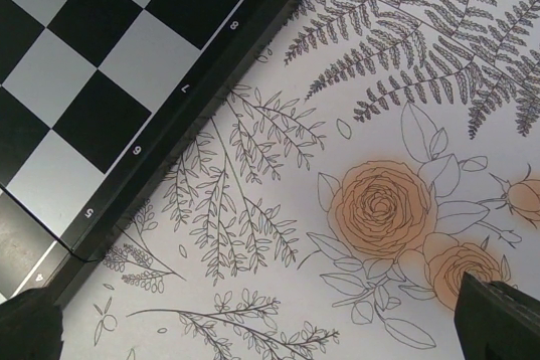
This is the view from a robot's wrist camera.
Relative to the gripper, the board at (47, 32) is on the left.
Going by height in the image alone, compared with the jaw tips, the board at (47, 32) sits higher.
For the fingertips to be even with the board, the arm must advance 11.5 centimeters.
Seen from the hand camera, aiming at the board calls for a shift up.
